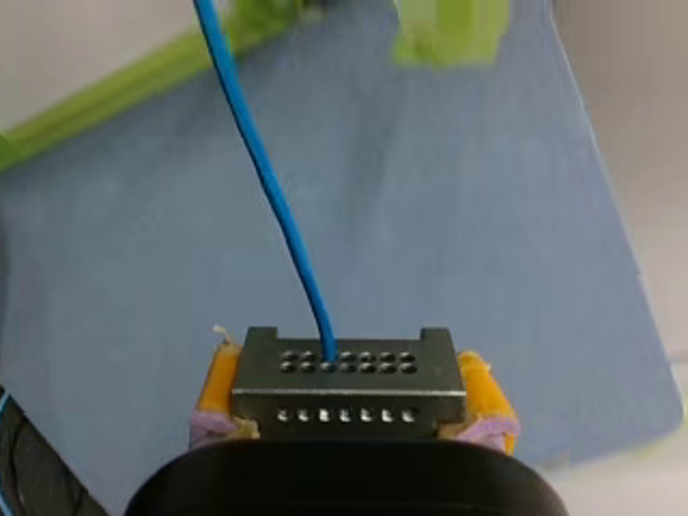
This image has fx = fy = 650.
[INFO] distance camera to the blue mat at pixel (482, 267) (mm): 586
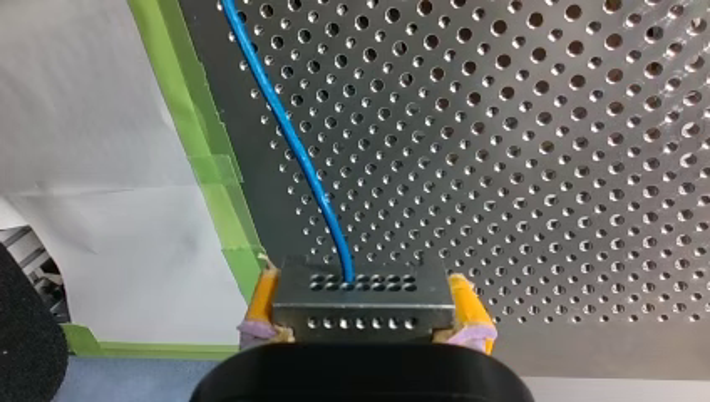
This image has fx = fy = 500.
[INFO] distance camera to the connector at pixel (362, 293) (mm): 112
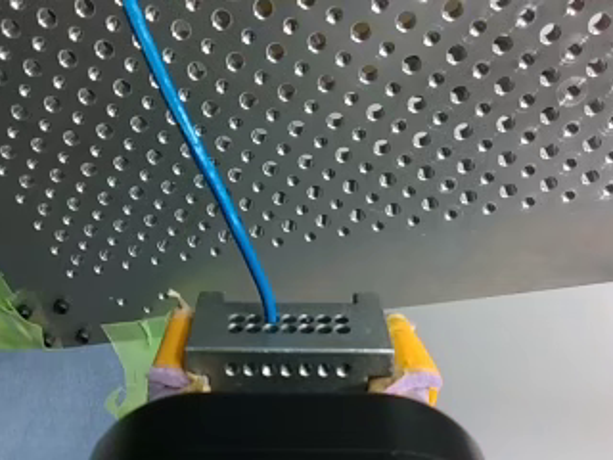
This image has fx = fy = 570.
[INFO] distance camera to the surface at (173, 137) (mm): 304
